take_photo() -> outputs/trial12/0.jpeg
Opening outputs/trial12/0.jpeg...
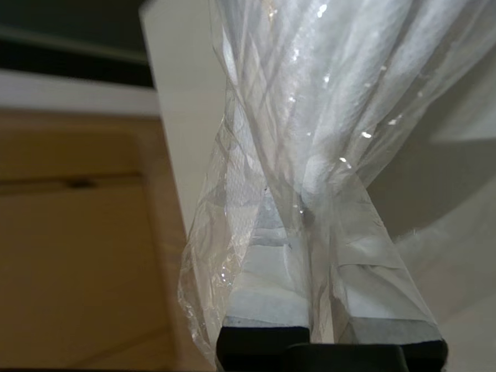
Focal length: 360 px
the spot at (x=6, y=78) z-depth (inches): 22.1
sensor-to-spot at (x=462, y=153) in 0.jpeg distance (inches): 7.4
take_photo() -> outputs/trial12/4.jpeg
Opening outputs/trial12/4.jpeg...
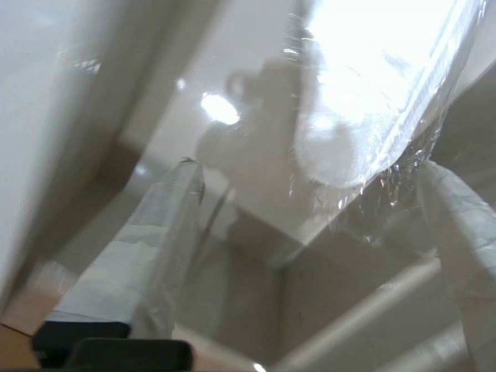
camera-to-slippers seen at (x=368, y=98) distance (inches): 11.0
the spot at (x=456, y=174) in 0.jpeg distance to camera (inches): 7.5
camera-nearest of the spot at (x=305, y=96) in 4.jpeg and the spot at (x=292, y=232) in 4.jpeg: spot at (x=305, y=96) in 4.jpeg
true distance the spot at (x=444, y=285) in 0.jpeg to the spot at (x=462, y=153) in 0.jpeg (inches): 3.0
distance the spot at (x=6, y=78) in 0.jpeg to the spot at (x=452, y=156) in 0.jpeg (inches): 24.1
